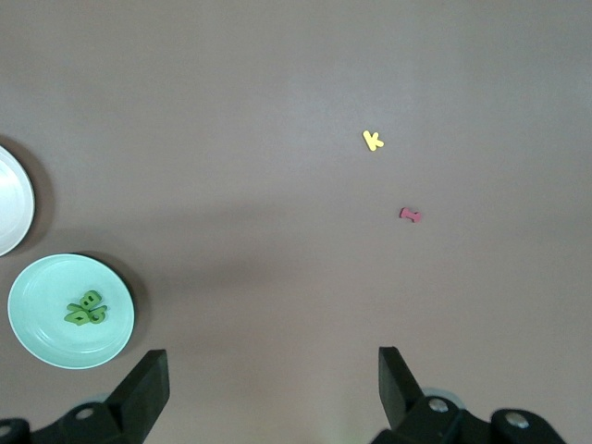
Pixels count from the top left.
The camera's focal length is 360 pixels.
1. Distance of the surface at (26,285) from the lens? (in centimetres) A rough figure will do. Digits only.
57
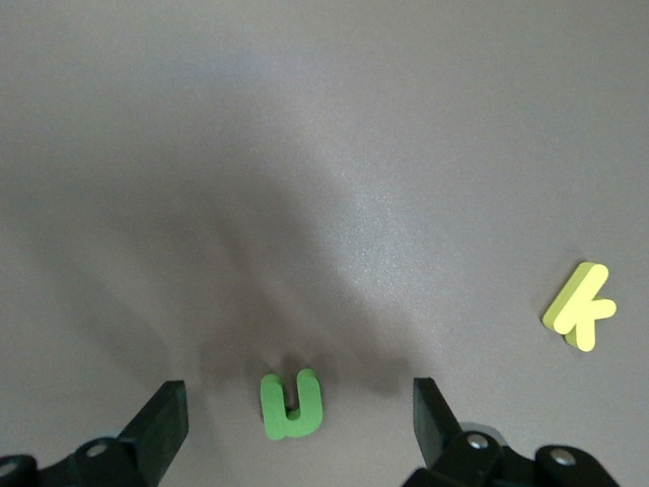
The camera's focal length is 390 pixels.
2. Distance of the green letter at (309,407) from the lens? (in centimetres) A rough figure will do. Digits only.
15
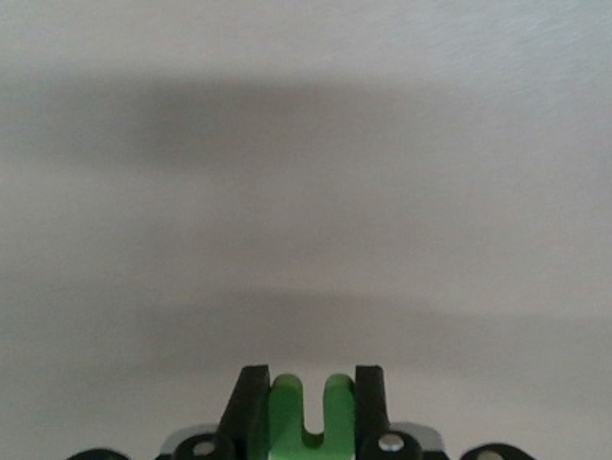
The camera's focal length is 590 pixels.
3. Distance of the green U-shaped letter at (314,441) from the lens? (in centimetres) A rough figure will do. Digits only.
15
